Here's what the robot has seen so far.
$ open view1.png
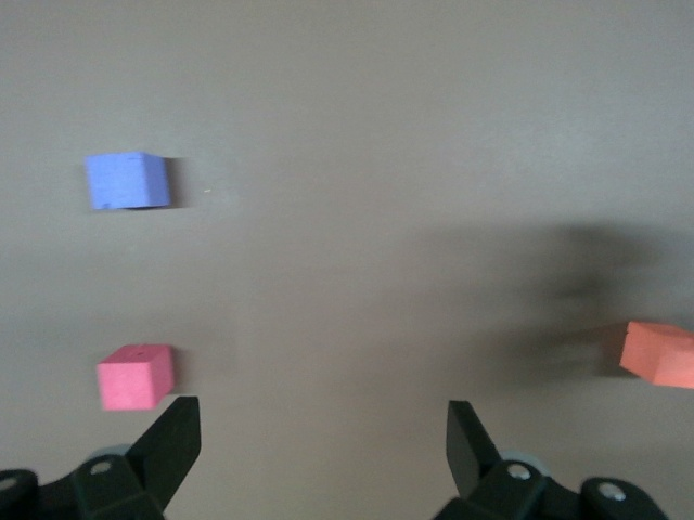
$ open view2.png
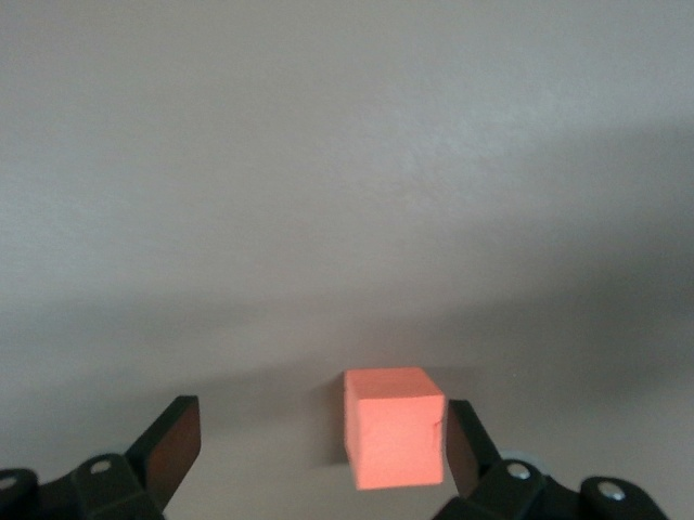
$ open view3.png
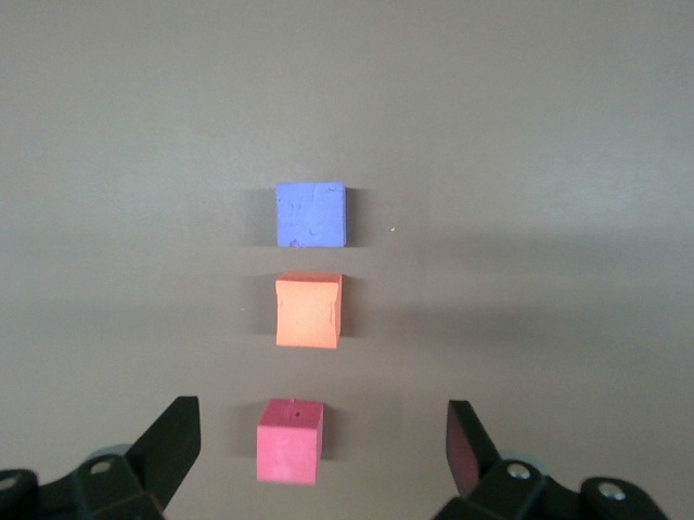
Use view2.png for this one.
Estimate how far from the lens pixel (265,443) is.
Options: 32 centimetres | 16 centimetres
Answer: 32 centimetres
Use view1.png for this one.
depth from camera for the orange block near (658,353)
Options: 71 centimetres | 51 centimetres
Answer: 51 centimetres
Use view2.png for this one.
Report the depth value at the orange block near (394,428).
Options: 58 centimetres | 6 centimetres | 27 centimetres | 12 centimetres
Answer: 27 centimetres
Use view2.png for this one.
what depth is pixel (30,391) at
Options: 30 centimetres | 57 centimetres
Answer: 30 centimetres
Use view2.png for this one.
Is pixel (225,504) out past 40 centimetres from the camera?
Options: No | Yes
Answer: No
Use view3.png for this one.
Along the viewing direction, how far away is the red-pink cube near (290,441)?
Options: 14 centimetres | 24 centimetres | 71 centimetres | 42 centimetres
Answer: 42 centimetres
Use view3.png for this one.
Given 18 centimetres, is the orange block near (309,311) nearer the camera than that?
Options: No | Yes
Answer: No
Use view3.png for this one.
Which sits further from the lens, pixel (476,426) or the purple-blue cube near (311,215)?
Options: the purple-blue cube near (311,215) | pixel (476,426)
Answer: the purple-blue cube near (311,215)
